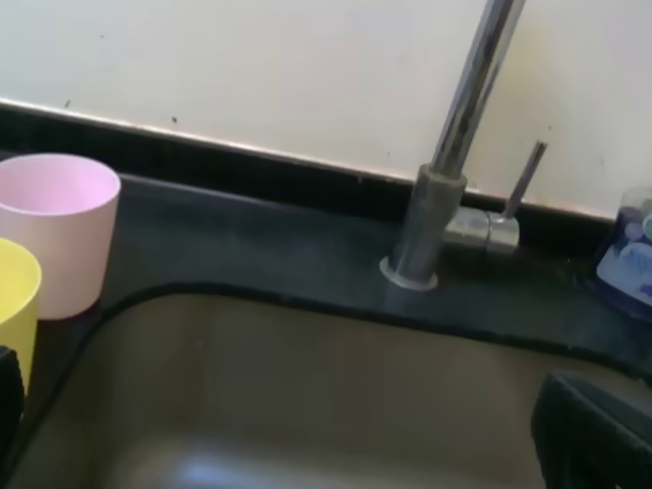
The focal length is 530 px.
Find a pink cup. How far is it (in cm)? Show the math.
Pixel: (47, 191)
Edge pixels: (50, 154), (50, 318)
Size in pixels = 318 - 154 = 164 px
True size: about 10.1 cm
Depth = focal length * true size / size in pixels = 530 * 10.1 / 164 = 32.6 cm
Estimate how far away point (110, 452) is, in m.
0.385
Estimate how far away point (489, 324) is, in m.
0.407
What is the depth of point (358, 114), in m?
0.497
